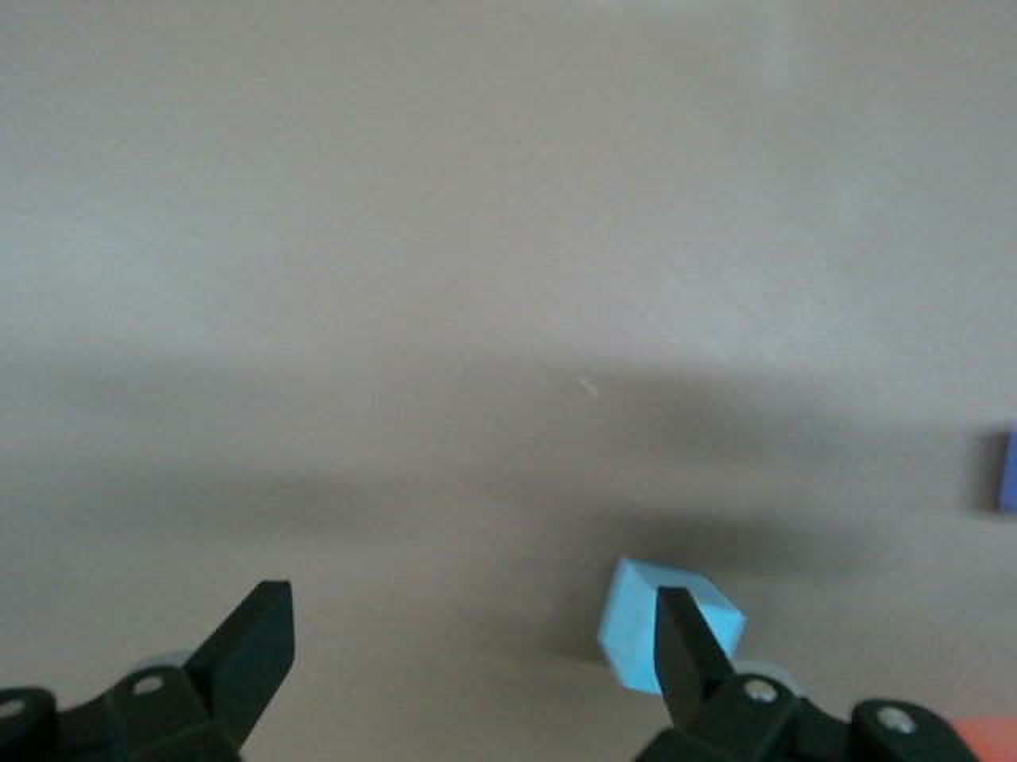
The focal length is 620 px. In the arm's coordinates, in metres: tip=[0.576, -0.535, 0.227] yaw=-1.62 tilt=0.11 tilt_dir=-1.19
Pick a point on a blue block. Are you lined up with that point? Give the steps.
Blue block: at (626, 626)
Going straight down, the gripper lands at: (462, 470)
Gap right in the image ≈ 0.098 m
Gap up in the image ≈ -0.095 m
Image right, in the arm's axes = (cos(yaw), sin(yaw)) = (cos(-1.62), sin(-1.62)) = (-0.049, -0.999)
Image up, in the arm's axes = (-sin(yaw), cos(yaw)) = (0.999, -0.049)
Move = gap right × image right + gap up × image up = 0.098 × (-0.049, -0.999) + (-0.095) × (0.999, -0.049) = (-0.100, -0.093) m
Goal = tip + move = (0.576, -0.535) + (-0.100, -0.093) = (0.476, -0.628) m
Distance to move = √((-0.100)² + (-0.093)²) = 0.137 m
Lined up (within 0.02 m)? 0.137 ≥ 0.02, so no
